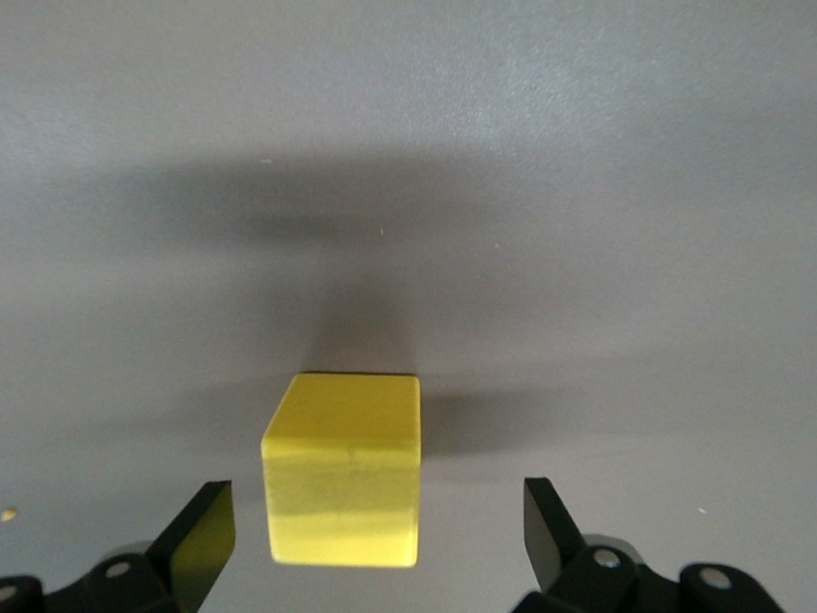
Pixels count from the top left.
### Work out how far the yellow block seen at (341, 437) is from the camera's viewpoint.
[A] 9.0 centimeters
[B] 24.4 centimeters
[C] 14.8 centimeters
[C]

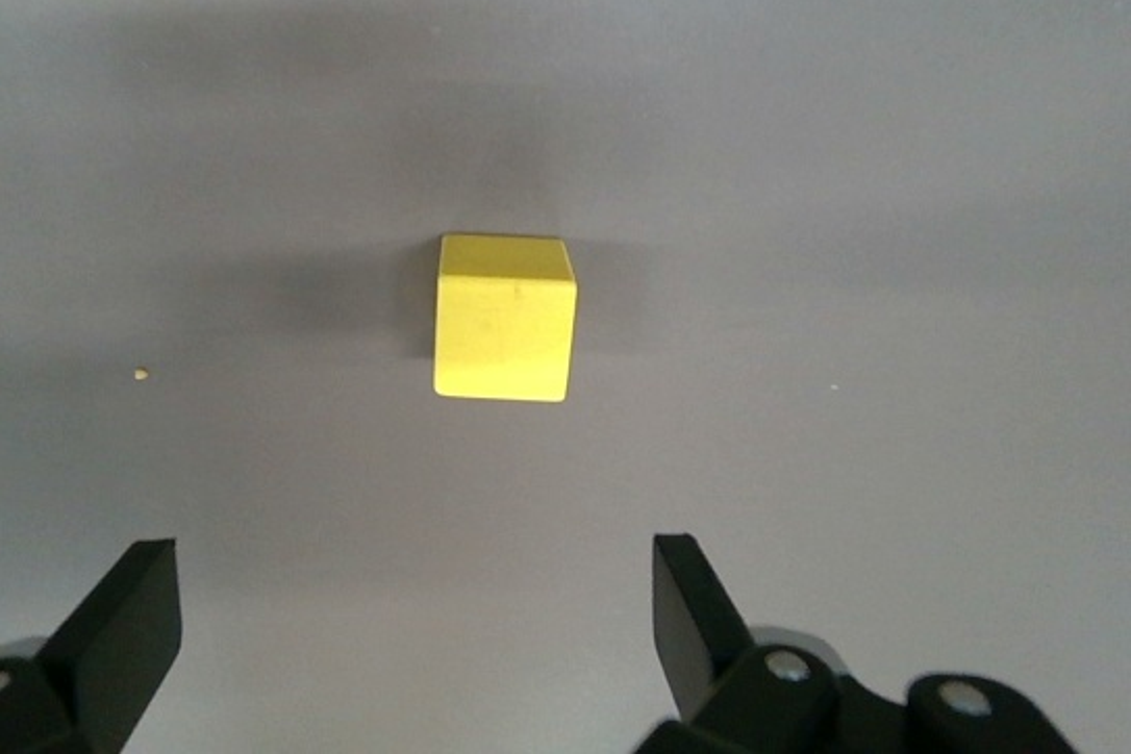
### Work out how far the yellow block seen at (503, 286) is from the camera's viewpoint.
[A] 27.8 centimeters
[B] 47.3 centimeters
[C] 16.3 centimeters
[A]

